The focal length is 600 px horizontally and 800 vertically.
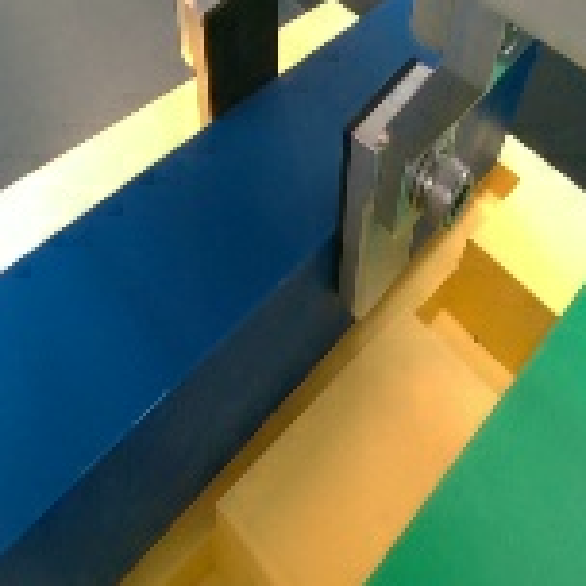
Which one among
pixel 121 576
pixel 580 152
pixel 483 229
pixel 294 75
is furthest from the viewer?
pixel 580 152

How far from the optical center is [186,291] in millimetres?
110

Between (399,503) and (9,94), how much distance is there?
23.9cm

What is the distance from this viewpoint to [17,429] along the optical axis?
0.298 feet

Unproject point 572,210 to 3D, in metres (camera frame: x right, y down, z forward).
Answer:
(0.091, -0.020, 0.201)

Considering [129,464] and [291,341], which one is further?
[291,341]

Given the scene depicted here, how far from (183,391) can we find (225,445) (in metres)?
0.037

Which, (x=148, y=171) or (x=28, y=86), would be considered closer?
(x=148, y=171)

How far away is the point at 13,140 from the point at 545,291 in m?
0.222

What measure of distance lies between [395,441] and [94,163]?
10.9cm

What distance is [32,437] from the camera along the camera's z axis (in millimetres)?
90

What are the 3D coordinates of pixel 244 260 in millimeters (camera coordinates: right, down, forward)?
(-9, -5, 115)

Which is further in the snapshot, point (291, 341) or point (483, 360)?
point (483, 360)

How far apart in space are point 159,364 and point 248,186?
0.039m

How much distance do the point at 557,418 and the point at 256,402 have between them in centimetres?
6.3

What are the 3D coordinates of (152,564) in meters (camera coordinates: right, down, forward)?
(-0.031, 0.045, 0.130)

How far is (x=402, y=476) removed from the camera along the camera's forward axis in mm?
141

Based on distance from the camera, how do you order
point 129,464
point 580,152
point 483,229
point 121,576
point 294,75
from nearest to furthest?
1. point 129,464
2. point 121,576
3. point 294,75
4. point 483,229
5. point 580,152

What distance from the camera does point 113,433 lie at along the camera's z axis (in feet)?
0.303

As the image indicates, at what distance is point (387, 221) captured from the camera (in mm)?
116

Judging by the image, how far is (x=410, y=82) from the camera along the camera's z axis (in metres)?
0.114

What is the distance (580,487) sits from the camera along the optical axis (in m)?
0.112

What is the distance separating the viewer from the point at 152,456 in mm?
104
